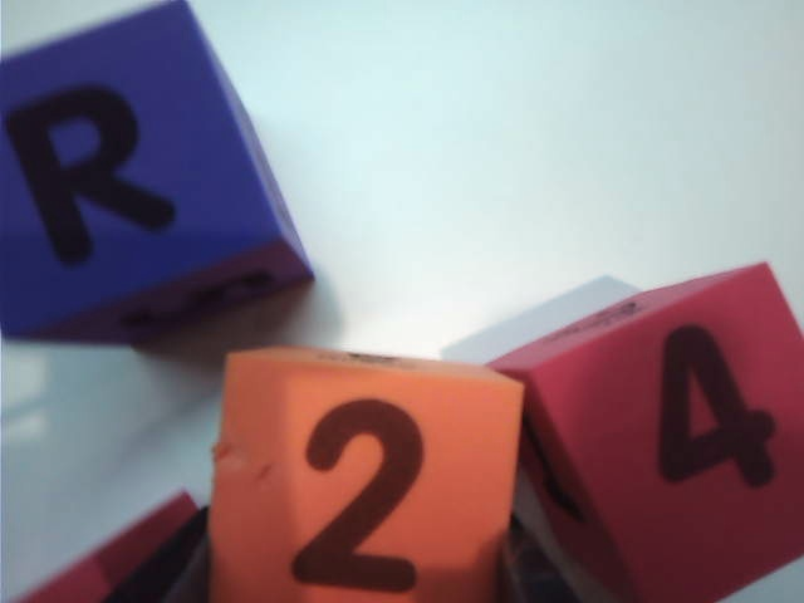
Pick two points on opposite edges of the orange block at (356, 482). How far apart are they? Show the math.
Physical span ≈ 4.7 cm
Endpoints: (216, 472), (511, 495)
Span in the image = √((511 - 216)² + (495 - 472)²) = 296 px
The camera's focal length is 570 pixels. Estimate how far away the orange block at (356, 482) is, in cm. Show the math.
Depth = focal length × physical span / span in the image = 570 × 4.7 / 296 = 9.1 cm
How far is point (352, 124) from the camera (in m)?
0.15
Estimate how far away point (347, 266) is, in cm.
15.1
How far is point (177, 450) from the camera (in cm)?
14.3
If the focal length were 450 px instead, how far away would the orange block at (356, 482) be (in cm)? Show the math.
Depth = focal length × physical span / span in the image = 450 × 4.7 / 296 = 7.1 cm
